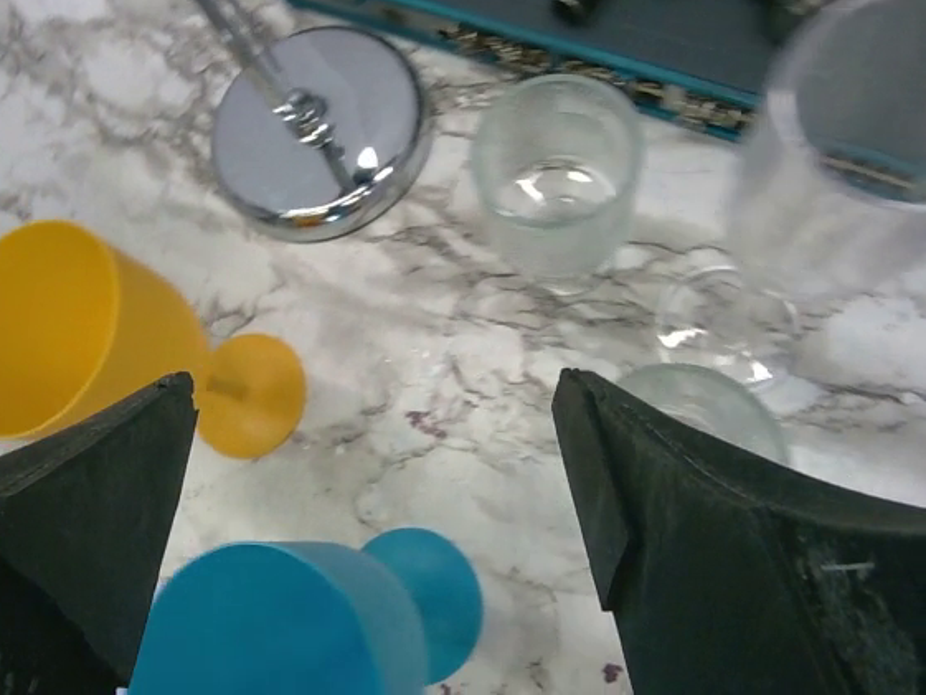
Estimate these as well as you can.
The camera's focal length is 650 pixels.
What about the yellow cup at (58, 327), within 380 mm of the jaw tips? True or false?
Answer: true
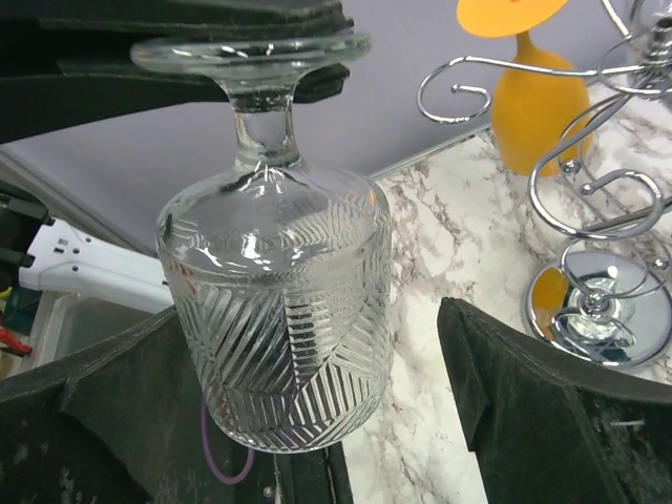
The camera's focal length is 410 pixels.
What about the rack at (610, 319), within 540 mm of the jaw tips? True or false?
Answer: true
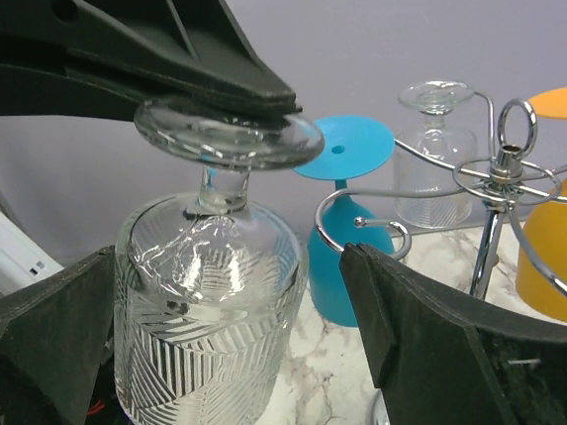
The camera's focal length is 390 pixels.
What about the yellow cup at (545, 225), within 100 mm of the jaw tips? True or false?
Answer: false
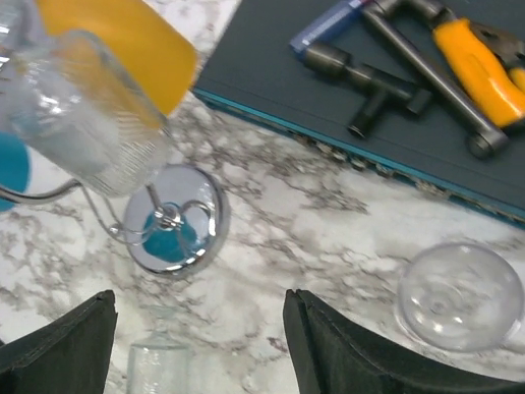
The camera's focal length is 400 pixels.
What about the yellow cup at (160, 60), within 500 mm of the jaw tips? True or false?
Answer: true
